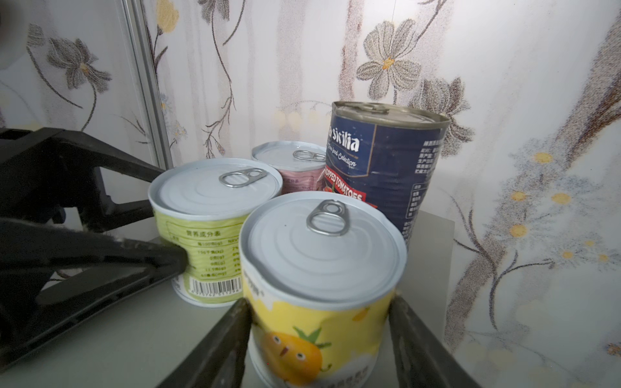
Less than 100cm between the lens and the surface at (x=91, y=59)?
Yes
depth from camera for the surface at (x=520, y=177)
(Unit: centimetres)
29.4cm
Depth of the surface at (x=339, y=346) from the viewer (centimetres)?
7.7cm
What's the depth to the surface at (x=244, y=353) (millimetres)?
91mm
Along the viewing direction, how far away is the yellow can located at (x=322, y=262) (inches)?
3.4in
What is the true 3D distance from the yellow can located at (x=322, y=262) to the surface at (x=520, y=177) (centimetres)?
34.1cm
